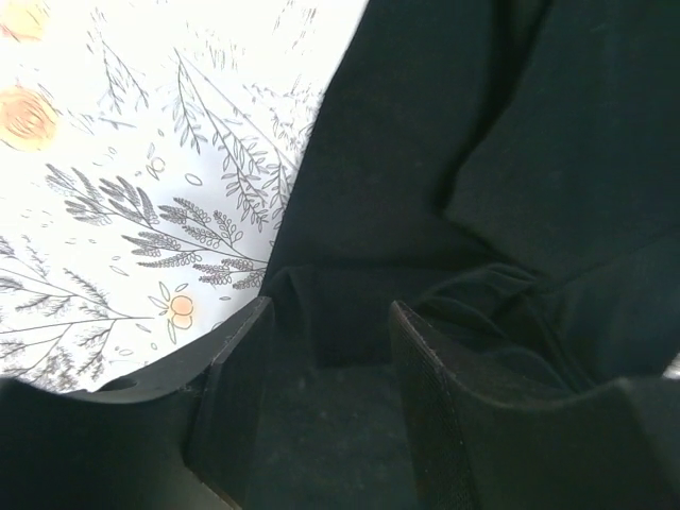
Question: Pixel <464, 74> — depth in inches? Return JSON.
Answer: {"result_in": 7.3}

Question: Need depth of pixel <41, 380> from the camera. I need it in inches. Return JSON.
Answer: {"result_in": 8.0}

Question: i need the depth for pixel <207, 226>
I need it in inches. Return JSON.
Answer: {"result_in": 7.7}

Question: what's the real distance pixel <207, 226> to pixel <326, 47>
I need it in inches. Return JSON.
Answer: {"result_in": 3.8}

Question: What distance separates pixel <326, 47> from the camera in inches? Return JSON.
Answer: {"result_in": 7.1}

